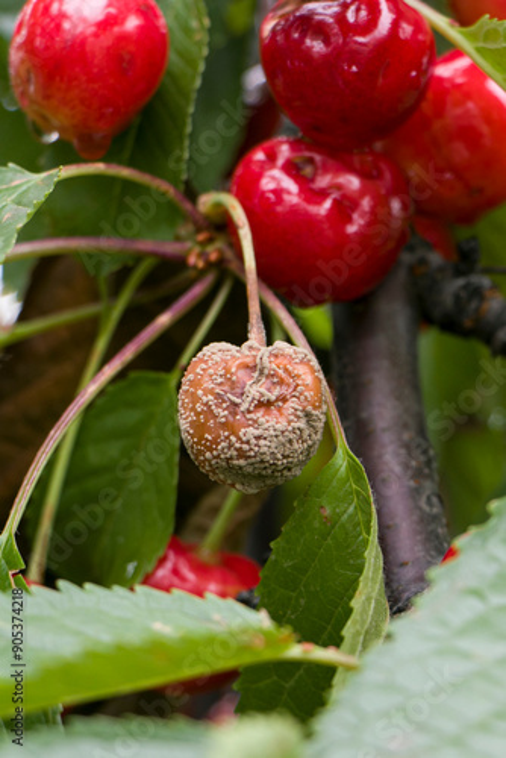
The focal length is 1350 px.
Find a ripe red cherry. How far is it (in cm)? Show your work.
Position in the image: (321, 219)
Endpoints: (238, 164), (393, 264)
Size in the image = sqrt((393 - 238)^2 + (264 - 164)^2) = 184 px
Real size ≈ 2.2 cm
Distance = focal length * real size / size in the image = 1350 * 2.2 / 184 = 16.1 cm
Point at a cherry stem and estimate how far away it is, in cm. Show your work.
Position in the image: (73, 431)
Endpoints: (28, 576), (143, 261)
Size in the image = sqrt((143 - 28)^2 + (576 - 261)^2) = 335 px
Real size ≈ 4.5 cm
Distance = focal length * real size / size in the image = 1350 * 4.5 / 335 = 18.1 cm
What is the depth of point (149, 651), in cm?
11.1
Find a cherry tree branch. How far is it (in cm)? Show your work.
Position in the image: (391, 428)
Endpoints: (373, 294), (406, 607)
Size in the image = sqrt((406 - 373)^2 + (607 - 294)^2) = 315 px
Real size ≈ 4.0 cm
Distance = focal length * real size / size in the image = 1350 * 4.0 / 315 = 17.1 cm
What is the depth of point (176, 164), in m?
0.18
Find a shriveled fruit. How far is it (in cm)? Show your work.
Position in the image: (252, 413)
Endpoints: (212, 478), (293, 346)
Size in the image = sqrt((293 - 212)^2 + (478 - 346)^2) = 155 px
Real size ≈ 1.6 cm
Distance = focal length * real size / size in the image = 1350 * 1.6 / 155 = 13.9 cm
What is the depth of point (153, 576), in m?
0.18
